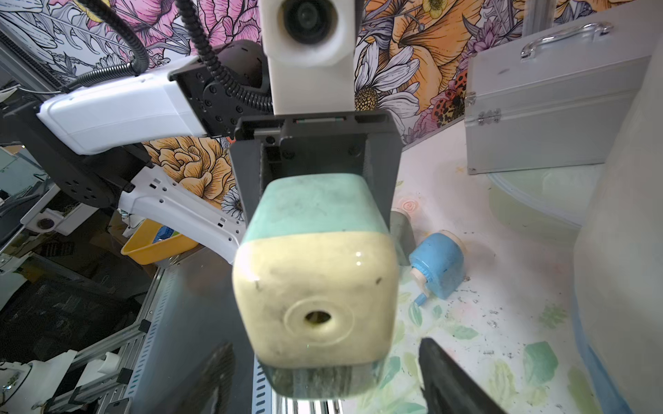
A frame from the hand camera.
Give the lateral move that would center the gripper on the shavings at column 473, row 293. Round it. Right 0.22 meters.
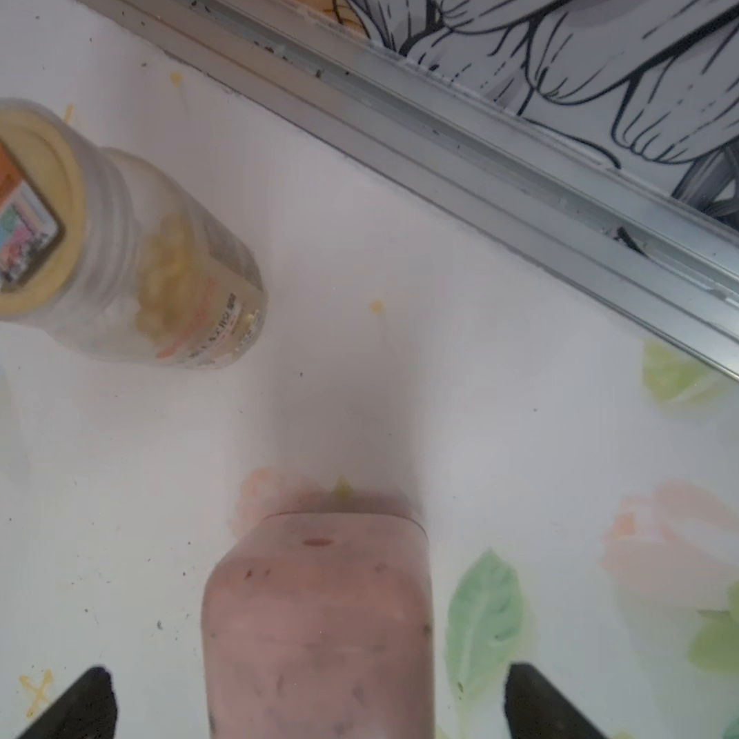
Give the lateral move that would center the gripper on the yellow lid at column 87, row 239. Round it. Left 0.04 meters.
